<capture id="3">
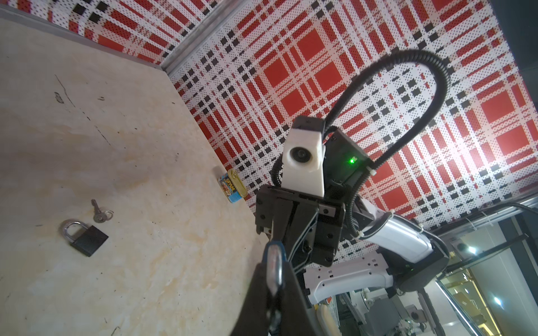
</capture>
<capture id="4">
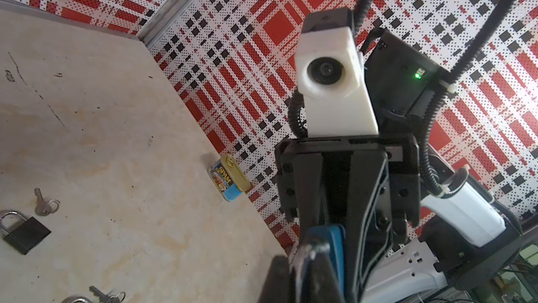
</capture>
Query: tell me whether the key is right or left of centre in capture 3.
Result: left
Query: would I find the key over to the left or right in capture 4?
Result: left
